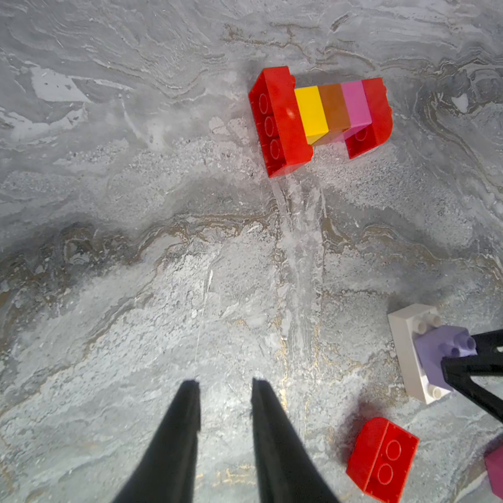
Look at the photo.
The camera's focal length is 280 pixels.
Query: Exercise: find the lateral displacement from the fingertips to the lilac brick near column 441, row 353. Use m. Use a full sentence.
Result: I need to move sideways to line up with the lilac brick near column 441, row 353, and the move is 0.156 metres right.
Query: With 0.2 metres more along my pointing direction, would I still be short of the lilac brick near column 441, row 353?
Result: no
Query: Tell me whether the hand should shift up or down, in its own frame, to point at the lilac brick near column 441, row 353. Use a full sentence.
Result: In the gripper frame, the vertical direction toward the lilac brick near column 441, row 353 is down.
